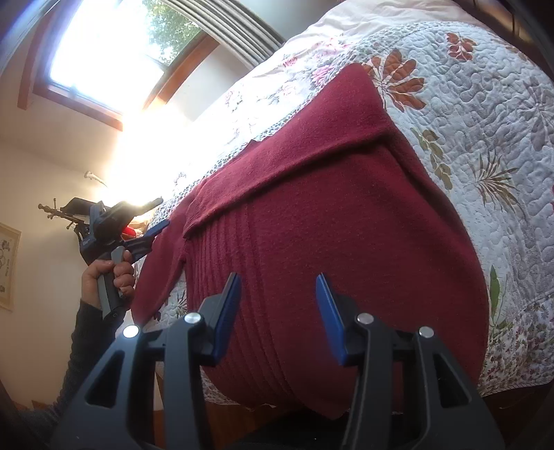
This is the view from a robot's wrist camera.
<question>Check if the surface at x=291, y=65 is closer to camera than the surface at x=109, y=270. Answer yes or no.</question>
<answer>no</answer>
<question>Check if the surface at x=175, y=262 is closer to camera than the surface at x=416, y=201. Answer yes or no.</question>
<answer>no</answer>
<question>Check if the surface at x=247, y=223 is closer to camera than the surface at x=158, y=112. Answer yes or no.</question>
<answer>yes</answer>
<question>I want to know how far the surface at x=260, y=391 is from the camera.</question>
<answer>It's roughly 22.9 cm from the lens.</answer>
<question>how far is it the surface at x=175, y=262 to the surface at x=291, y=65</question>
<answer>They're about 89.8 cm apart.</answer>
